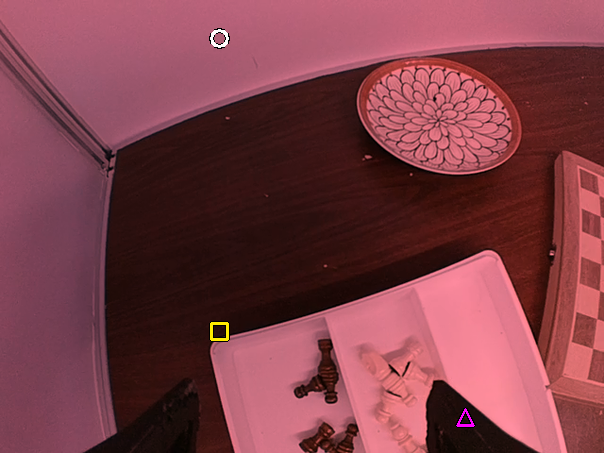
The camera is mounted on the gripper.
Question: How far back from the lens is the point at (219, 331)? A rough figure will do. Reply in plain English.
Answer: About 30 centimeters from the camera.

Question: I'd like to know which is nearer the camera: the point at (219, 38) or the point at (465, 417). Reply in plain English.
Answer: It looks like the point at (465, 417) is nearer.

